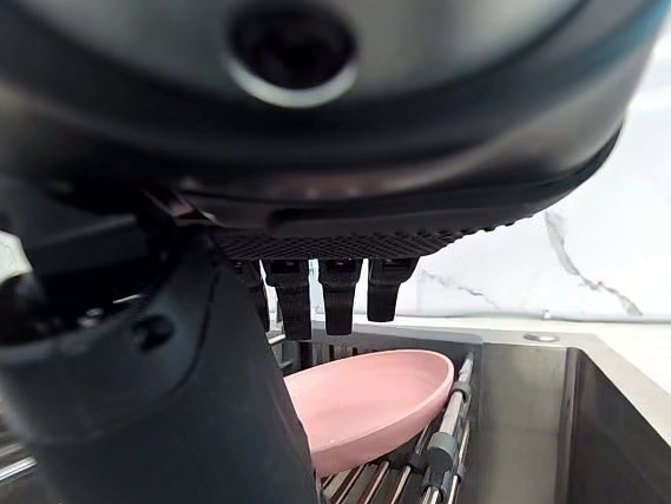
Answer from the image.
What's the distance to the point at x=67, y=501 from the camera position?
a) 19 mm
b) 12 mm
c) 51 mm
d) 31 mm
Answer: c
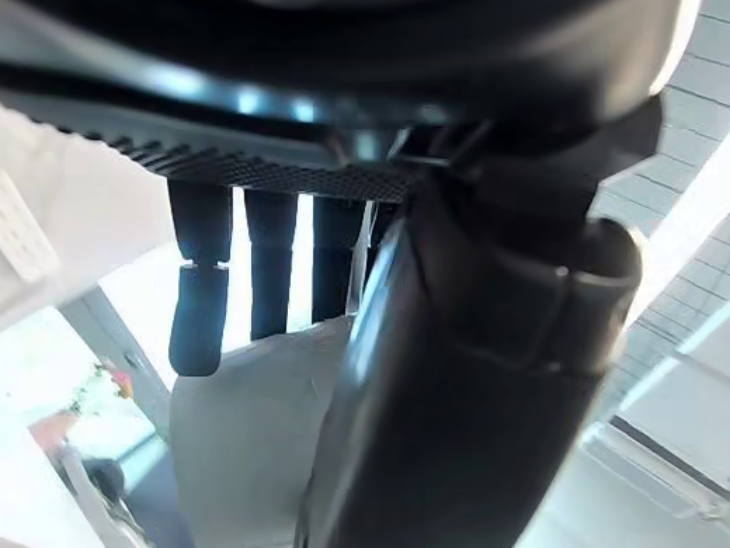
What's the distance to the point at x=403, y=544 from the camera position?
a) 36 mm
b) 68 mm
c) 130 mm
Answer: b
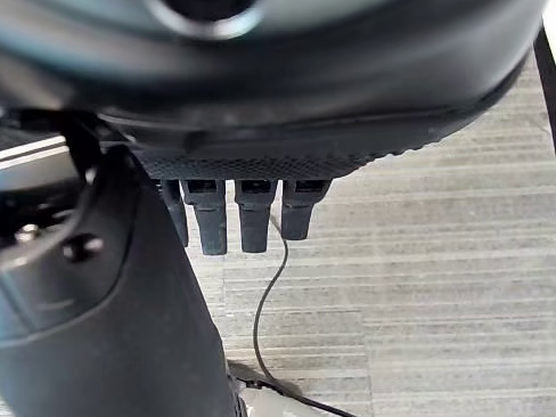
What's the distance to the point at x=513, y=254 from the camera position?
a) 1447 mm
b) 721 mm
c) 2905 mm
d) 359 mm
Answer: b
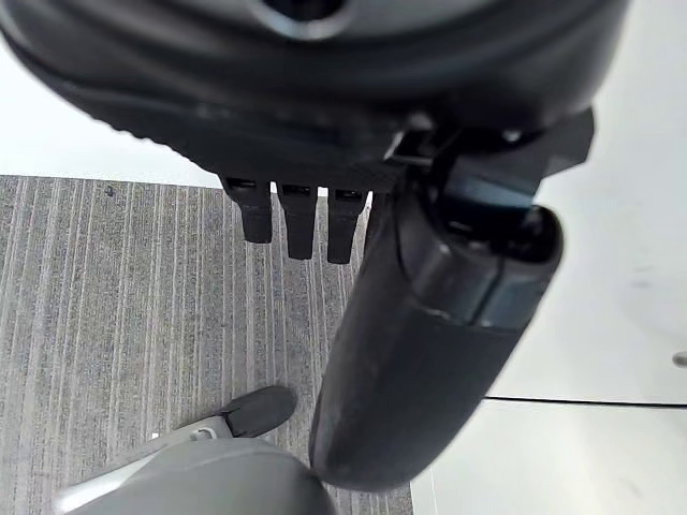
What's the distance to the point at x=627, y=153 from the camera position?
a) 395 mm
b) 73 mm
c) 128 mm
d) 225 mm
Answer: d
